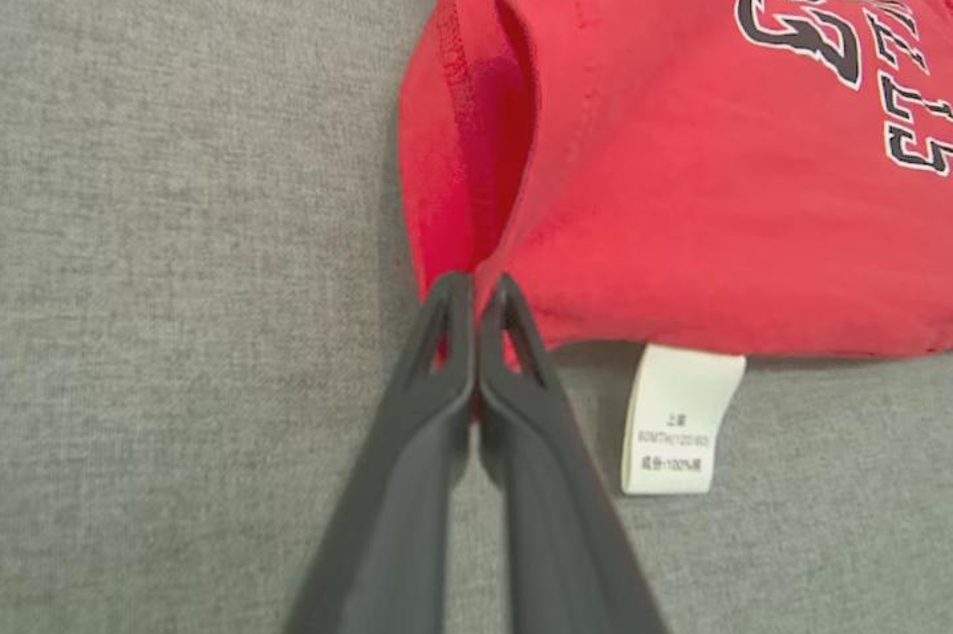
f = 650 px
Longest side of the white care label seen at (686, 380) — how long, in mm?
Approximately 35 millimetres.
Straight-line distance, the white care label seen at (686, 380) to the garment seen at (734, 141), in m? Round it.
Approximately 0.09 metres.
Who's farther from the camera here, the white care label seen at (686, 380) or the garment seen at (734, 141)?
The garment.
